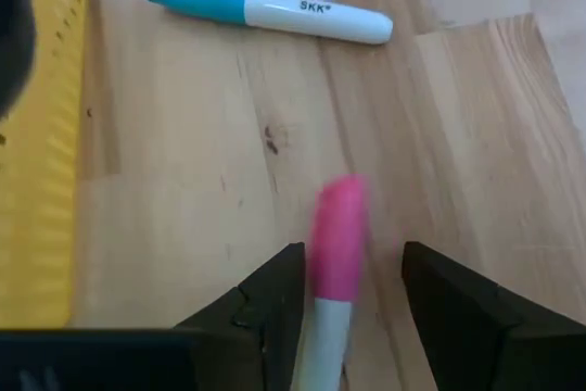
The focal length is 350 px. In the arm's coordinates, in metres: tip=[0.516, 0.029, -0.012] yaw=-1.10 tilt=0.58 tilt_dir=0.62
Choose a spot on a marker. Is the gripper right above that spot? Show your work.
Marker: at (334, 261)
Going straight down, the gripper lands at: (358, 260)
Gap right in the picture ≈ -0.007 m
Gap up in the picture ≈ 0.000 m
Picture right, in the arm's axes = (cos(yaw), sin(yaw)) = (cos(-1.10), sin(-1.10)) = (0.454, -0.891)
Picture up, in the arm's axes = (-sin(yaw), cos(yaw)) = (0.891, 0.454)
Move = gap right · picture right + gap up · picture up = -0.007 · (0.454, -0.891) + 0.000 · (0.891, 0.454) = (-0.003, 0.006) m
Goal = tip + move = (0.516, 0.029) + (-0.003, 0.006) = (0.513, 0.035) m
Distance to move = √((-0.003)² + 0.006²) = 0.007 m
Lined up (within 0.02 m)? 0.007 < 0.02, so yes
